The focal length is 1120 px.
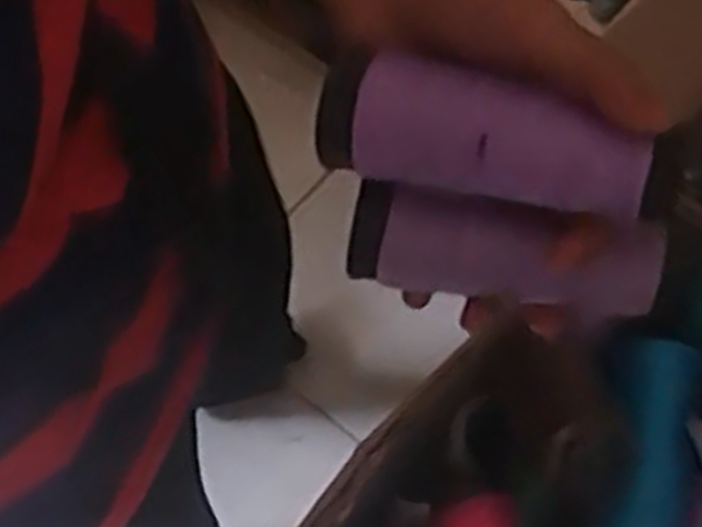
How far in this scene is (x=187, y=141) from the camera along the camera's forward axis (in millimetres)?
456

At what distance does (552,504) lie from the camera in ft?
1.754

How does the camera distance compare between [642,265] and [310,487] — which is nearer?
[642,265]

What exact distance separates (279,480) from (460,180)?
97.1cm

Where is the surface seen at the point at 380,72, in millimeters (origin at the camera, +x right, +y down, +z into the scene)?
(10, -63, 381)

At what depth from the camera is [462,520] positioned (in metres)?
0.525

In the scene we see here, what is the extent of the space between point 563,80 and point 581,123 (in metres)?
0.016

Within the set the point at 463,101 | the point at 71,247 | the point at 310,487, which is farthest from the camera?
the point at 310,487

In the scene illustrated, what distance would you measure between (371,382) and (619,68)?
107.7cm

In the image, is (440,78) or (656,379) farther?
(656,379)

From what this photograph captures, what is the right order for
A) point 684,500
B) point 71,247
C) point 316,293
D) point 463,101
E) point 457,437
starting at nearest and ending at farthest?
point 463,101, point 71,247, point 684,500, point 457,437, point 316,293

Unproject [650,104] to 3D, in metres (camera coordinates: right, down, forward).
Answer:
(0.088, -0.046, 0.338)

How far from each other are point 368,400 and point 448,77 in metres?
1.059

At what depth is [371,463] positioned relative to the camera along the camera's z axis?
55.6 cm

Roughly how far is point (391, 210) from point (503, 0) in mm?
81

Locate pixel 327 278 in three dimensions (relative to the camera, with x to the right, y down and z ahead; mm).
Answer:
(-30, 19, 1431)

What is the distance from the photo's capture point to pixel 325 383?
1.435m

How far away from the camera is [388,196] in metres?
0.403

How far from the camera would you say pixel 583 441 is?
0.508 metres

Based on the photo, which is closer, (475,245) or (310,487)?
(475,245)

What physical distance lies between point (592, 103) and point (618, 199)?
31 millimetres

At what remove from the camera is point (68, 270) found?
417mm

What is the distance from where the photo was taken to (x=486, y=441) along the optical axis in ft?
1.927
